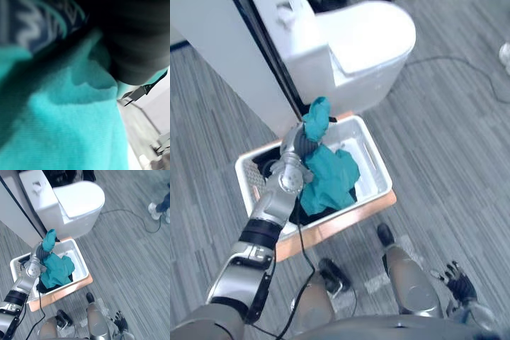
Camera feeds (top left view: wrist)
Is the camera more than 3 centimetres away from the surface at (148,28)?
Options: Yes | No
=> Yes
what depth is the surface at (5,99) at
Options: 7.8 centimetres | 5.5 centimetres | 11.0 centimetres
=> 7.8 centimetres
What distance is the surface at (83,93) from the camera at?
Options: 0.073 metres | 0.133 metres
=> 0.073 metres
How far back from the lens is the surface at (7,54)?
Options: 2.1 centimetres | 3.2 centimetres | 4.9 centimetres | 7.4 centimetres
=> 7.4 centimetres
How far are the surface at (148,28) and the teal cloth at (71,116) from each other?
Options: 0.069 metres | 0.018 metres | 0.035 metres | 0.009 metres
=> 0.069 metres
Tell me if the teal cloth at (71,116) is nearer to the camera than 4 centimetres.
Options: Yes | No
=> No
